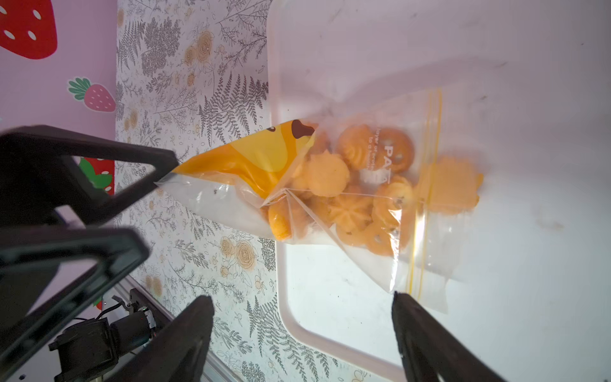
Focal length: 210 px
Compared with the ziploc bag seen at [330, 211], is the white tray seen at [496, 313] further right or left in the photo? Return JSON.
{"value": "right"}

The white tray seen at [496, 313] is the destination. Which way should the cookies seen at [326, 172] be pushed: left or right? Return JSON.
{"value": "right"}

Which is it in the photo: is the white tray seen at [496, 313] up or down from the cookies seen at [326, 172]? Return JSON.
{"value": "down"}

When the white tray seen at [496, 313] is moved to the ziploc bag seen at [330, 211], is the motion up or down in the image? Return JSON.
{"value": "up"}

